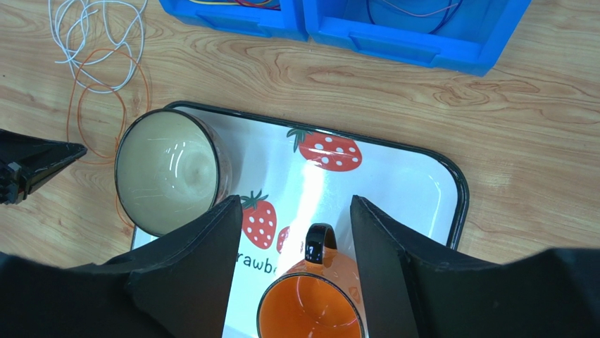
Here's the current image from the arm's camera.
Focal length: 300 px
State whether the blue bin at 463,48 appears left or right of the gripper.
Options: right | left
right
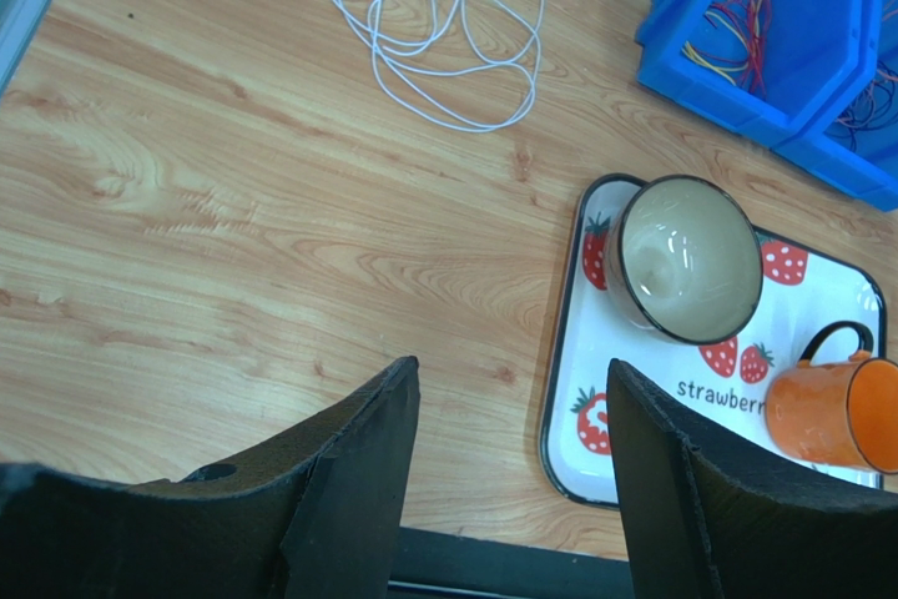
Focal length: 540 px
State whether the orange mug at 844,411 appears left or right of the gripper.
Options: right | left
right
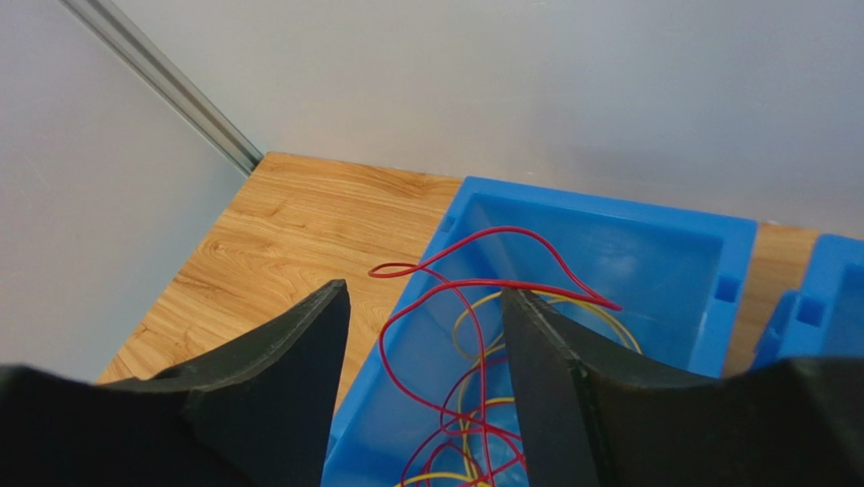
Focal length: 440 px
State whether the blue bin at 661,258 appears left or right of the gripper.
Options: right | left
right
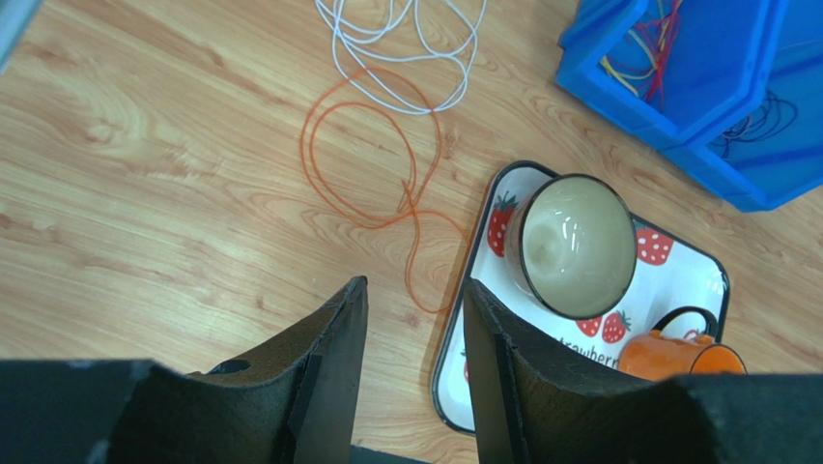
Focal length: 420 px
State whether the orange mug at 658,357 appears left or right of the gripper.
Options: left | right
right
